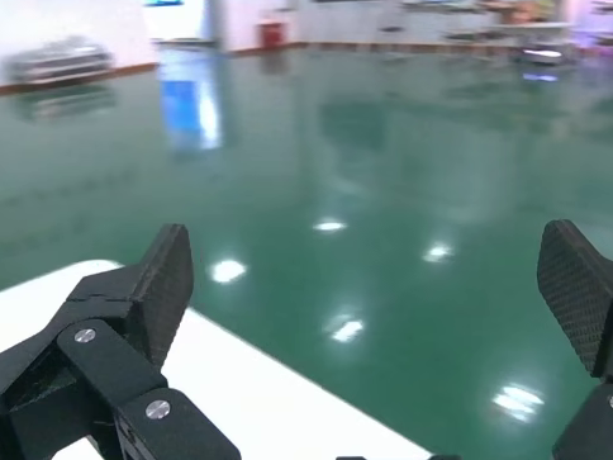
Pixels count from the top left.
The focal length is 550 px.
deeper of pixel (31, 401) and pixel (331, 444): Pixel (331, 444).
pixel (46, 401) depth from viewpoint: 9.7 centimeters.
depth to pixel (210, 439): 7.8 centimeters.
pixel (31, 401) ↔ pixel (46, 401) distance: 0.2 centimeters.
